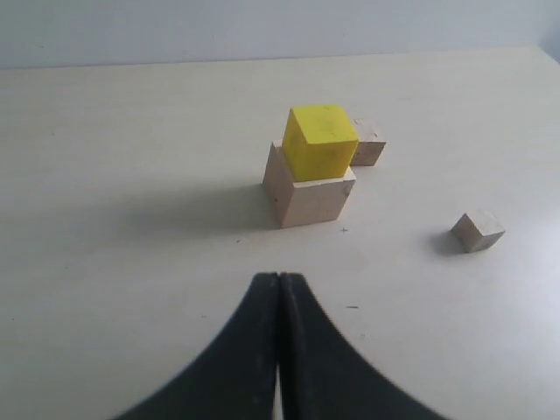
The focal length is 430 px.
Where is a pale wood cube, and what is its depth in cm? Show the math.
Pixel: (308, 201)
Edges: (263, 179), (342, 207)
Apparent size = √((342 − 263)² + (207 − 179)²) = 84 px
True size ≈ 10.7 cm
Distance = focal length × true size ÷ apparent size = 430 × 10.7 ÷ 84 = 54.8 cm
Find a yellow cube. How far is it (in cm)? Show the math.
Pixel: (319, 143)
Edges: (317, 105), (323, 179)
Apparent size = √((323 − 317)² + (179 − 105)²) = 74 px
True size ≈ 8.3 cm
Distance = focal length × true size ÷ apparent size = 430 × 8.3 ÷ 74 = 48.2 cm
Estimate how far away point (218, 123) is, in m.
0.642
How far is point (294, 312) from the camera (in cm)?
9.3
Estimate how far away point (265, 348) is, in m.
0.079
